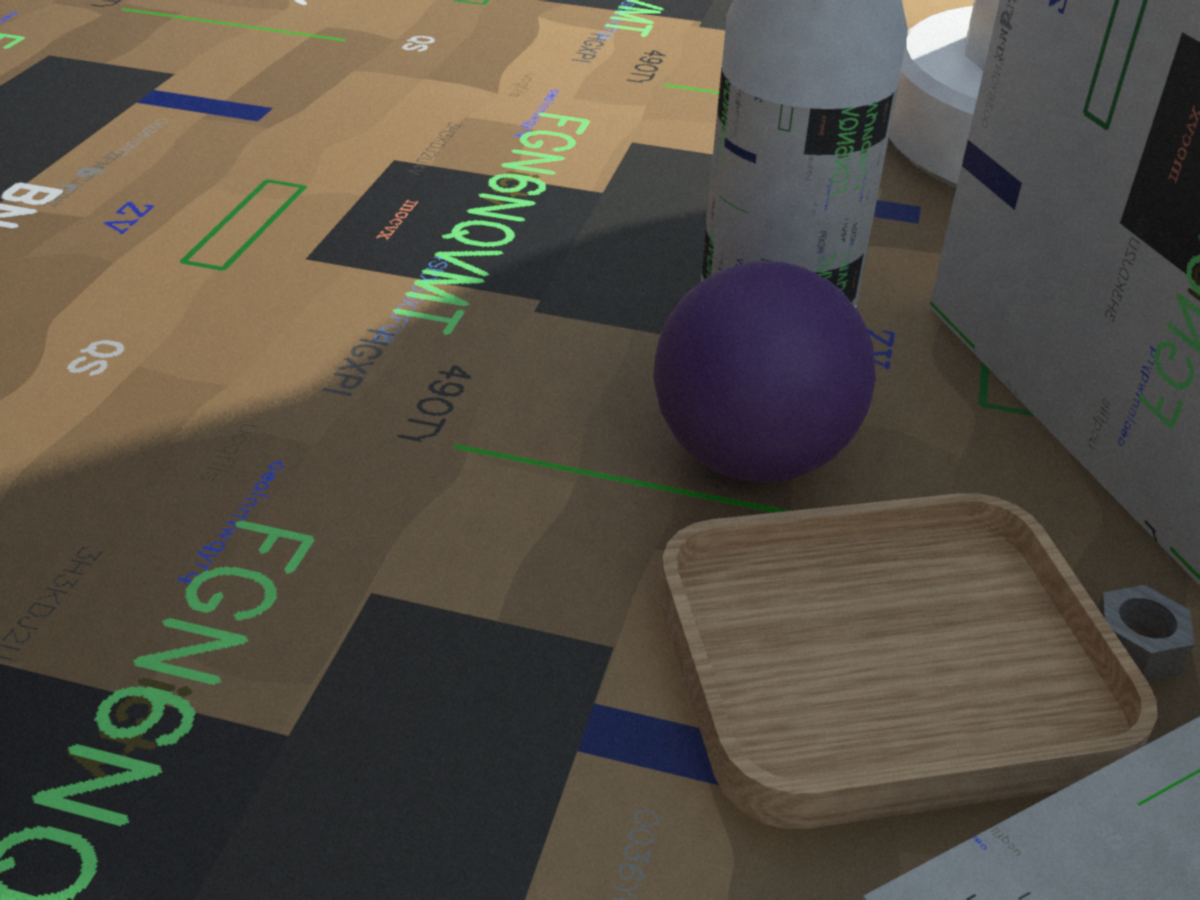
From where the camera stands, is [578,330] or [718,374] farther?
[578,330]

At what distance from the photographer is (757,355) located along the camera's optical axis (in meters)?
0.301

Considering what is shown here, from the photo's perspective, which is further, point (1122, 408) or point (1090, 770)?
point (1122, 408)

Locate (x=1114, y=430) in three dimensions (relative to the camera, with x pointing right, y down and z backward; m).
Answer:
(0.134, -0.005, -0.333)

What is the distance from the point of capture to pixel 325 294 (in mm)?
404

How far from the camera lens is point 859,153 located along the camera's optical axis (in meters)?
0.339

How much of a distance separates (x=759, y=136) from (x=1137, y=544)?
0.471 ft

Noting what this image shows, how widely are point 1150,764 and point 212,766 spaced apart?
18.4 cm

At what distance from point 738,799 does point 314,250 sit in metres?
0.249

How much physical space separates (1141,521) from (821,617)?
0.315ft

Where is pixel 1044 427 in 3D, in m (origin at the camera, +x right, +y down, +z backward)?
(0.126, -0.006, -0.362)

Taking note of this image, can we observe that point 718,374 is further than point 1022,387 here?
No

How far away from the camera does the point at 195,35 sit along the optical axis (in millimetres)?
566

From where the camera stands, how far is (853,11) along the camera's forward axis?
1.038 ft

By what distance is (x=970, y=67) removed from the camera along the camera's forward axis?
18.74 inches

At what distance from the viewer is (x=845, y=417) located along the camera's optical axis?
310 mm

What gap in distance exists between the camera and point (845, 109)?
1.077 ft
